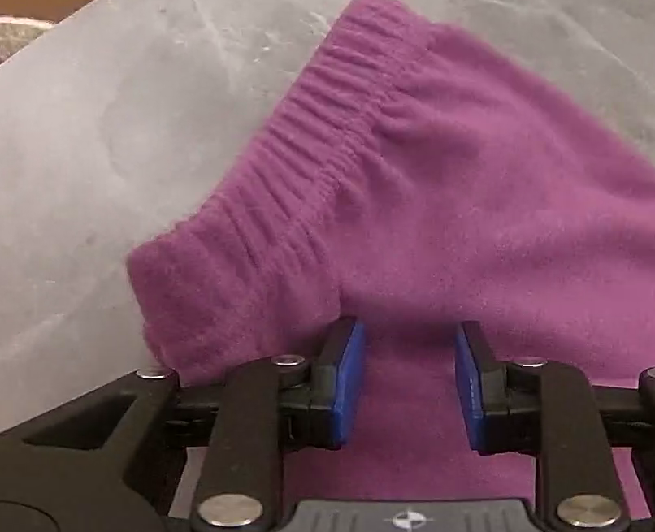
pixel of the ribbed waistband - x=301, y=166
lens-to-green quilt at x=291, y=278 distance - not in frame
distance from the surface at x=72, y=250 to the surface at x=111, y=220 - 1.7 cm
can see the grey table - yes
